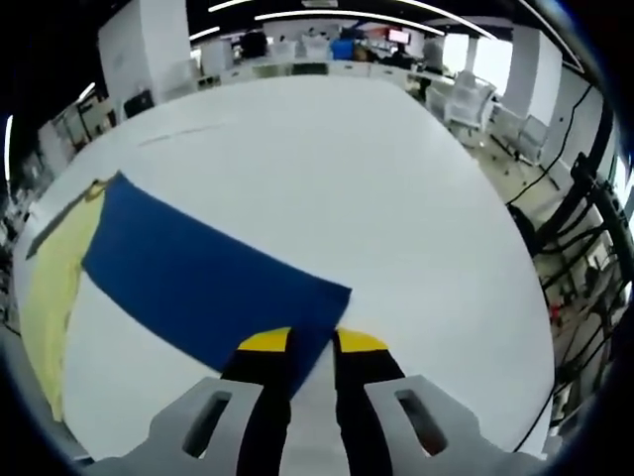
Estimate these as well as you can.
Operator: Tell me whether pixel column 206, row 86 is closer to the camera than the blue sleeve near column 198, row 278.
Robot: Nope.
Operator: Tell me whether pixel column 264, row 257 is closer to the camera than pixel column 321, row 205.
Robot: Yep.
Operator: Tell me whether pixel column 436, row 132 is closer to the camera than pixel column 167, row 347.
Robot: Nope.
